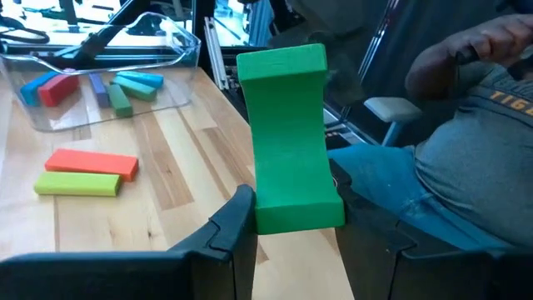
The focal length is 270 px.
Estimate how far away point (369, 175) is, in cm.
63.6
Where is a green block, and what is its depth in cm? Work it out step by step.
Location: (281, 73)
Edges: (280, 49), (301, 229)
Size in the image = √((301 - 280)² + (229 - 49)²) = 181 px
Real size ≈ 6.0 cm
Depth = focal length × real size / size in the image = 270 × 6.0 / 181 = 9.0 cm
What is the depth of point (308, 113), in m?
0.095
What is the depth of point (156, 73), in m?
0.398
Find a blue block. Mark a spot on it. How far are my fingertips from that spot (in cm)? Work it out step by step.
Where the fingertips would meet: pixel (294, 199), depth ≈ 11.0 cm
Blue block: pixel (151, 79), depth ≈ 39.7 cm
Forward = object depth - fingertip depth = 39.7 - 11.0 = 28.7 cm
Right of the fingertips ≈ -18.5 cm
Down from the fingertips ≈ -12.7 cm
Straight-line distance = √(forward² + right² + down²) = √(28.7² + (-18.5)² + (-12.7)²) = 36.4 cm
